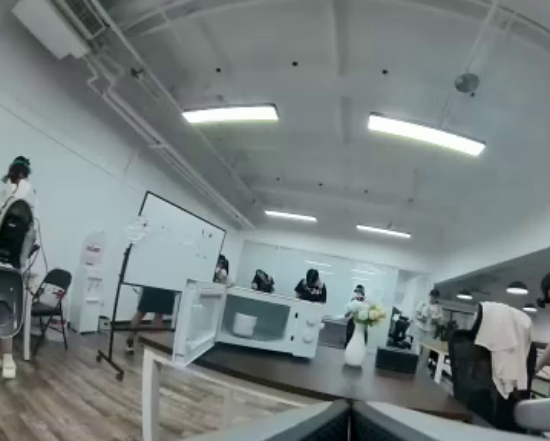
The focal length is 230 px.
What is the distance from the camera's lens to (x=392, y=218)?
564.7 centimetres

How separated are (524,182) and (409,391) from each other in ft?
13.072

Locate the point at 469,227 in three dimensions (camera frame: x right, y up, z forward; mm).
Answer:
(3976, 95, 3794)

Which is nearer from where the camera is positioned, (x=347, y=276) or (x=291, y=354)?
(x=291, y=354)

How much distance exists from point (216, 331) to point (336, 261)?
5241 mm

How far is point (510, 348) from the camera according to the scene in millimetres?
556

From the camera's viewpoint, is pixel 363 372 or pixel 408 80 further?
pixel 408 80

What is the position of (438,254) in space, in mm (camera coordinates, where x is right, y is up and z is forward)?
(4224, -712, 5021)

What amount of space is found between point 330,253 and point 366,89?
4.019 m

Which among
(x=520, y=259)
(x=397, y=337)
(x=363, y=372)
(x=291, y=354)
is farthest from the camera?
(x=397, y=337)

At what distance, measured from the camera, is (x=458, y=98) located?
7.558 ft

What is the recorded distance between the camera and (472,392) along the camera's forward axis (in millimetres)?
543

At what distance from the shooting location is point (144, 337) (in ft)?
2.686

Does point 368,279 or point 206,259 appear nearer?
point 206,259

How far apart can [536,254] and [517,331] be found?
2803 millimetres

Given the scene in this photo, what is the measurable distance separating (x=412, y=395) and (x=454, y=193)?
488.2 cm

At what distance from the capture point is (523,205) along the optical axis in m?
2.293

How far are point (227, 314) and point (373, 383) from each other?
0.681 m

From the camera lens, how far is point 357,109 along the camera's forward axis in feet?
10.733

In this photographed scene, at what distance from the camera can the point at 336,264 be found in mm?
5765

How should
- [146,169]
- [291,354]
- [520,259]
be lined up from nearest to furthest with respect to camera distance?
[291,354] → [520,259] → [146,169]

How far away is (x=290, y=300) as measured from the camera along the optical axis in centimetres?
98.3

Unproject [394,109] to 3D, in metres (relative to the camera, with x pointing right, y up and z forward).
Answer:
(1.540, 1.656, 2.978)
